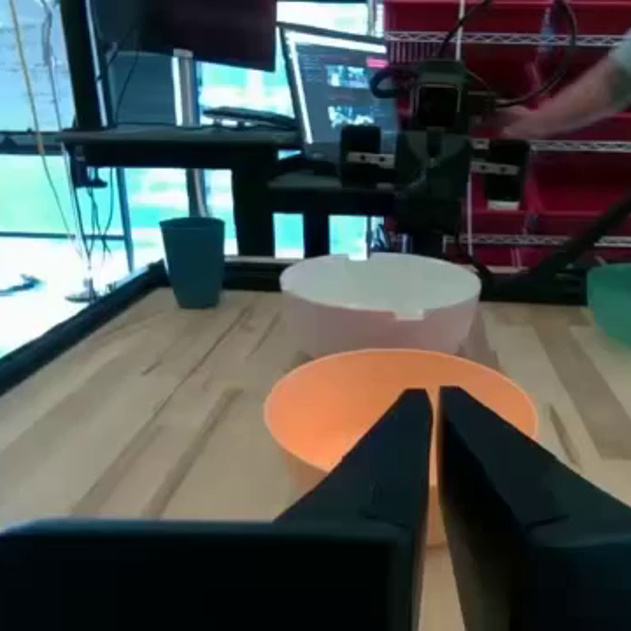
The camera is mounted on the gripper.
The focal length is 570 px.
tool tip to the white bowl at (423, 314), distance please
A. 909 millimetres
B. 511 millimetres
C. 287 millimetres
C.
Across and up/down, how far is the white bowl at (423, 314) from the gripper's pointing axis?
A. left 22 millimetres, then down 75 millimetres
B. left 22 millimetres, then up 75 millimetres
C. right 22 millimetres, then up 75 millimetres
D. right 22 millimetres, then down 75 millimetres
D.
